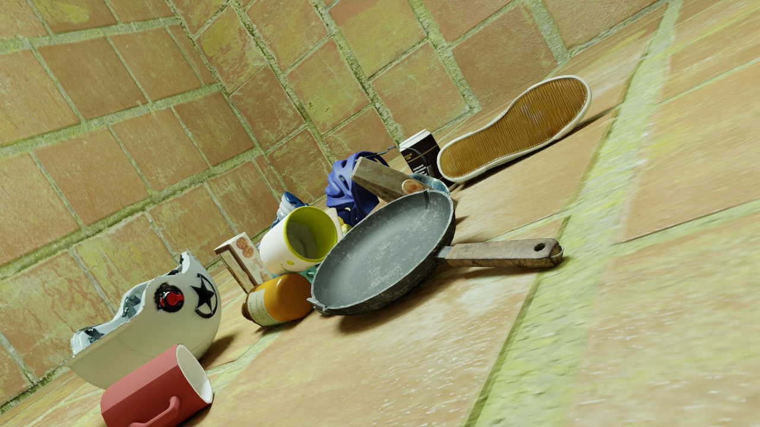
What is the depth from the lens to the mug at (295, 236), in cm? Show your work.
Edges: (268, 270), (330, 216)
True size across the line of sight: about 12.1 cm
Apparent size = sqrt((330 - 268)^2 + (270 - 216)^2) = 82 px
Focal length: about 540 px
Depth = focal length * true size / apparent size = 540 * 12.1 / 82 = 79.7 cm
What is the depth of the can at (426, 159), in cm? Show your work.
Edges: (418, 132), (449, 186)
True size across the line of sight: about 12.5 cm
Apparent size = sqrt((449 - 418)^2 + (186 - 132)^2) = 62 px
Depth = focal length * true size / apparent size = 540 * 12.5 / 62 = 108.9 cm
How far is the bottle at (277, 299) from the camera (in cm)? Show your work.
Edges: (241, 309), (311, 292)
True size across the line of sight: about 11.0 cm
Apparent size = sqrt((311 - 241)^2 + (309 - 292)^2) = 72 px
Depth = focal length * true size / apparent size = 540 * 11.0 / 72 = 82.5 cm
